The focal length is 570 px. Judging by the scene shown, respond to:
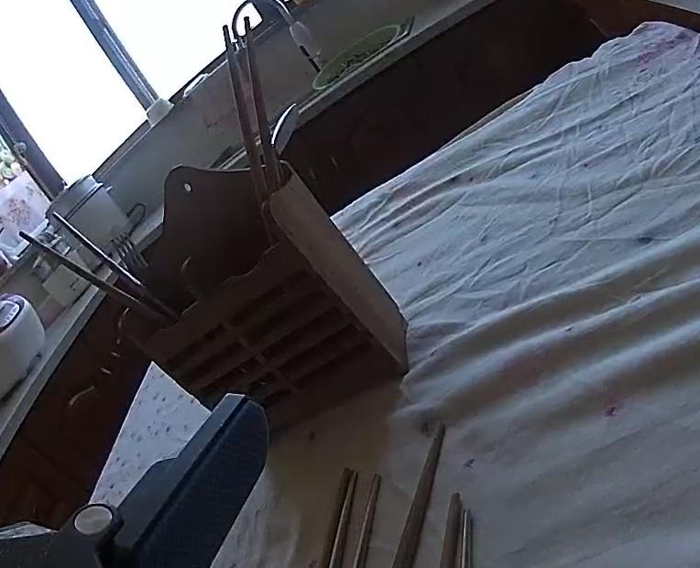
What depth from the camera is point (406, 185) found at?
1.931 ft

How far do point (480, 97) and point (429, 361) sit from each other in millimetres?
1099

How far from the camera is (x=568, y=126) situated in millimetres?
454

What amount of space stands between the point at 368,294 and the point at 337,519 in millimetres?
146

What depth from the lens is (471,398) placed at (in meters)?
0.293

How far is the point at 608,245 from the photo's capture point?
30.6 centimetres

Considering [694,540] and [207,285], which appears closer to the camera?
[694,540]

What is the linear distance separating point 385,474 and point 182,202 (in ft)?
0.728

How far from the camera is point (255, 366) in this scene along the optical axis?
0.367m

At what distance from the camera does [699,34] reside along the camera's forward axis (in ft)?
1.401

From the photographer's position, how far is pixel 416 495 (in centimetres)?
26.6

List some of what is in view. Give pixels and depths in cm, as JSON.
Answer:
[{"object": "holder", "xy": [293, 314], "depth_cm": 34.2}]

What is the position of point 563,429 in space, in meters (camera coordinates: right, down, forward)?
(0.094, 0.068, 0.237)

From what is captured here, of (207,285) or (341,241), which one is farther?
(341,241)

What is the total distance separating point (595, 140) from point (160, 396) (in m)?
0.542

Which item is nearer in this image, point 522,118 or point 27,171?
point 522,118

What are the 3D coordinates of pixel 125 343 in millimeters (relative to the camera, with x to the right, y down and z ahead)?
(-648, 173, 1522)

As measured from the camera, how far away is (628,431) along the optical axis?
0.690 feet
